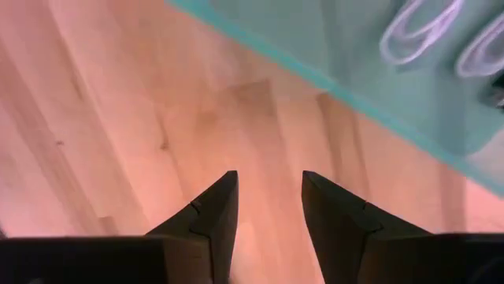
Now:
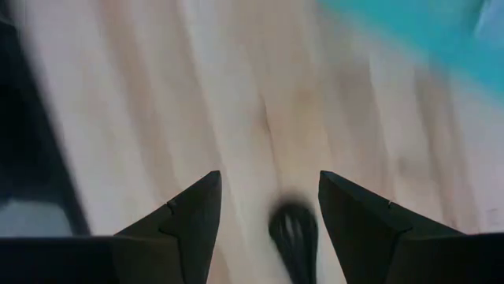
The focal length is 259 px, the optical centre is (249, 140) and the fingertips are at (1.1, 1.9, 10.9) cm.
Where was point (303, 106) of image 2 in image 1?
[204, 127]
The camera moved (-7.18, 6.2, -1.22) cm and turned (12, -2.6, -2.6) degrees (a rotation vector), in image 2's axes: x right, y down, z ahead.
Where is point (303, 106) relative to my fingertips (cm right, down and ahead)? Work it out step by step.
In image 1: (204, 127)
Lens distortion: small
Without the rotation = (204, 127) rotated by (-12, 2.6, 2.6) degrees = (215, 180)
Parallax in x = 215 − 303 = -88 px
Pixels from centre = 215 − 249 = -34 px
Depth = (focal length × move right − pixels from centre × move ahead) / parallax = (259 × (-7.18) − (-34) × (-1.22)) / (-88) = (-1859.62 − 41.48) / (-88) = -1901.1 / (-88) = 21.6 cm
Right of the camera = (x − centre x) × depth / focal length = (303 − 249) × 21.6 / 259 = 4.5 cm
Down from the camera = (y − centre y) × depth / focal length = (106 − 140) × 21.6 / 259 = -2.8 cm
From the fingertips = (right, down, depth) − fingertips = (4.5, -2.8, 21.6) − (1.1, 1.9, 10.9) = (3.4, -4.7, 10.7) cm
Between the fingers? no
